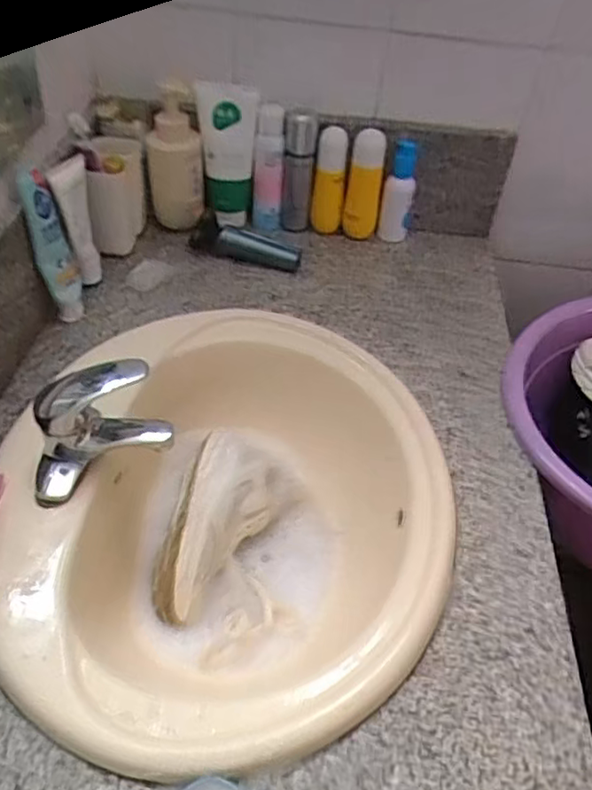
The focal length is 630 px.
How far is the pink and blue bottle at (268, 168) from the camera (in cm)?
92.5
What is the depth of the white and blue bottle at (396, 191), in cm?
93.1
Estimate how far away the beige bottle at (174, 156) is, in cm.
91.1
